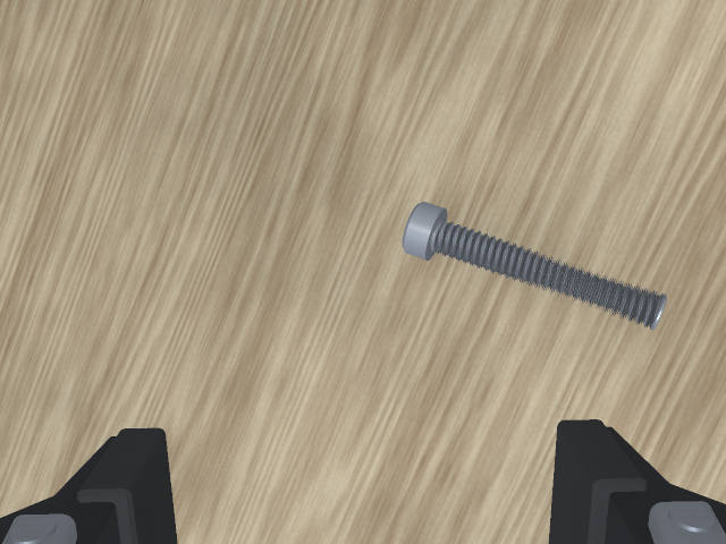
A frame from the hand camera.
### Robot, is the bolt under 5 cm from your finger tips? Return a boolean.
false

### aligned with the surface at (290, 360) within 0.9 cm? Return a boolean.
false

### how far forward must the claw go to be level with the surface at (616, 86)
[centimeters]
6.0 cm

### is the surface at (57, 314) left of the jaws
Return a boolean.
true

### hmm, the surface at (616, 86)... left of my hand or right?
right

